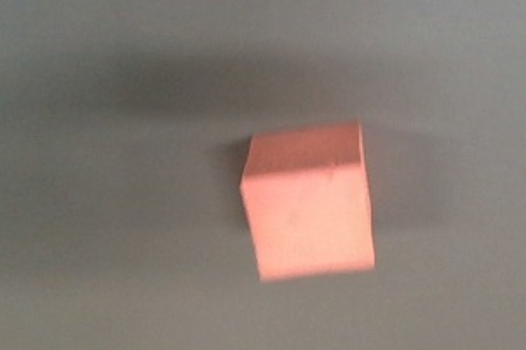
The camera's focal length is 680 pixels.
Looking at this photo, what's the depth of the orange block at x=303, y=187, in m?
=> 0.344 m
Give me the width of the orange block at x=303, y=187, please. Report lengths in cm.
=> 6.3 cm
